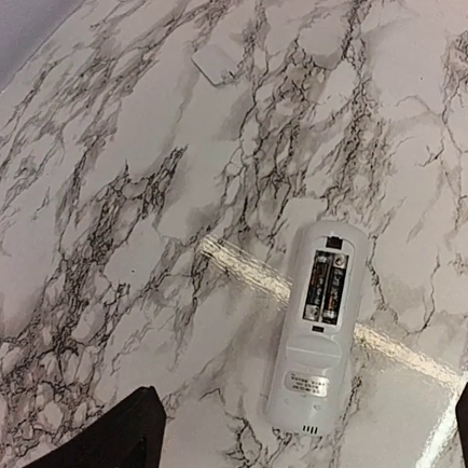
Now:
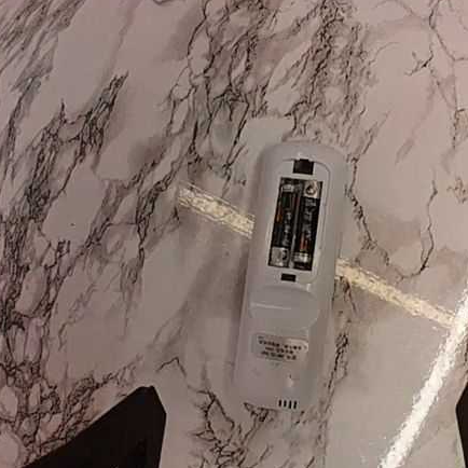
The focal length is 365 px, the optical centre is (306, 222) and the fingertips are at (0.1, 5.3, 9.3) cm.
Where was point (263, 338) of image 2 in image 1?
[295, 375]
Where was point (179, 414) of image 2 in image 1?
[215, 435]
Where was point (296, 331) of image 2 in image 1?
[321, 371]
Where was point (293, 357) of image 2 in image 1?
[318, 391]
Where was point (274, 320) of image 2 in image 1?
[304, 361]
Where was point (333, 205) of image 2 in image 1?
[356, 274]
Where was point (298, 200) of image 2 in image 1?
[328, 269]
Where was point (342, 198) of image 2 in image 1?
[363, 269]
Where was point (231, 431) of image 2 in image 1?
[258, 452]
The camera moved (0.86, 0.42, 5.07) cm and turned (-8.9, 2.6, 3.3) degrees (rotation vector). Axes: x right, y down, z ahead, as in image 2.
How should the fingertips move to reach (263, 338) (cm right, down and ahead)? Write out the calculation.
Same point in image 1: (295, 375)
Lens distortion: too large to triangulate
Depth by eye ≈ 16.9 cm
Right of the camera ≈ -2.1 cm
Down from the camera ≈ 5.6 cm
Offset = (right, down, depth) − fingertips = (-2.1, 5.6, 16.9) − (0.1, 5.3, 9.3) = (-2.2, 0.3, 7.6) cm
Would closing now pinch that exact spot? no
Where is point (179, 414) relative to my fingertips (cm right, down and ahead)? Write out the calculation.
Same point in image 1: (215, 435)
Lens distortion: too large to triangulate
Depth by eye ≈ 18.3 cm
Right of the camera ≈ -7.4 cm
Down from the camera ≈ 11.2 cm
Offset = (right, down, depth) − fingertips = (-7.4, 11.2, 18.3) − (0.1, 5.3, 9.3) = (-7.5, 5.9, 9.0) cm
Would closing now pinch that exact spot? no
